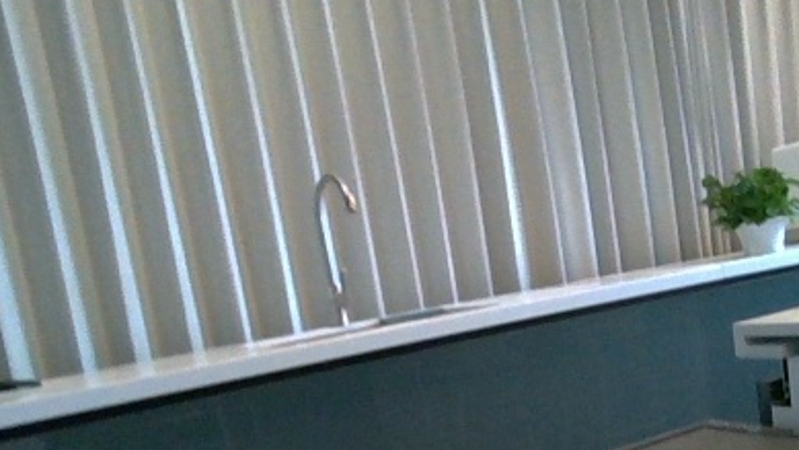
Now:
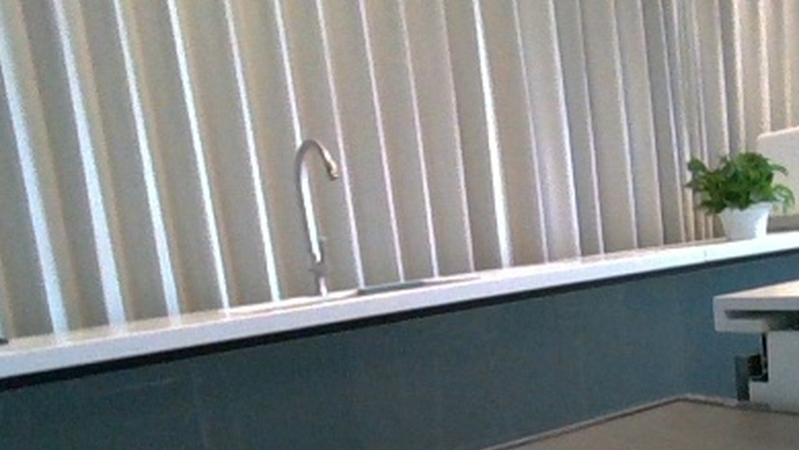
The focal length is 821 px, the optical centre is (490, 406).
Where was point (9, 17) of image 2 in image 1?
[35, 69]
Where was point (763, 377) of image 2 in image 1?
[785, 402]
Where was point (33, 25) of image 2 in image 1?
[58, 76]
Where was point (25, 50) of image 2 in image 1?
[51, 100]
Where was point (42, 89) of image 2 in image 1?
[67, 136]
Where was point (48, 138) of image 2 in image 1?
[74, 184]
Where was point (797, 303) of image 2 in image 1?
out of view
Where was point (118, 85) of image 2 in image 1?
[140, 129]
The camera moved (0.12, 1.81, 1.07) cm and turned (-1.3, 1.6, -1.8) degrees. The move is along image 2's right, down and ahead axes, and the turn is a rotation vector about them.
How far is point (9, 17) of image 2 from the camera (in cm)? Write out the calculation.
In image 1: (35, 69)
Lens distortion: small
Corrected for the turn = (35, 69) rotated by (1.3, -1.6, 1.8) degrees = (11, 26)
Shift in y = 26 - 17 = 9 px, too small to triangulate
Depth: about 178.7 cm
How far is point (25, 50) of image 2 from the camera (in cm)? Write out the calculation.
In image 1: (51, 100)
Lens distortion: small
Corrected for the turn = (51, 100) rotated by (1.3, -1.6, 1.8) degrees = (27, 59)
Shift in y = 59 - 50 = 9 px, too small to triangulate
Depth: about 181.3 cm
